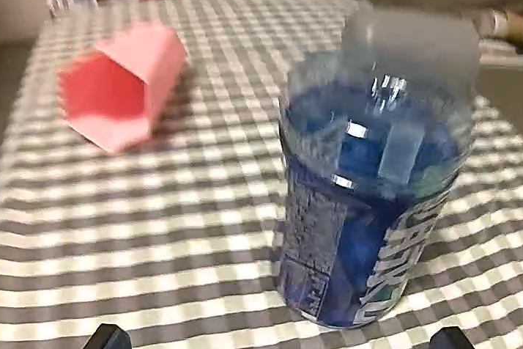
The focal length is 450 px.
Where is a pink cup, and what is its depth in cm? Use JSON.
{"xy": [113, 92], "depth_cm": 28.2}
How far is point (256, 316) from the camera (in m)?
0.21
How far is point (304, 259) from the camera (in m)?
0.18
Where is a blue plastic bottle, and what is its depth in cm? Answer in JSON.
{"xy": [374, 144], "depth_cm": 14.1}
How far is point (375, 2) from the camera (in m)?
1.01
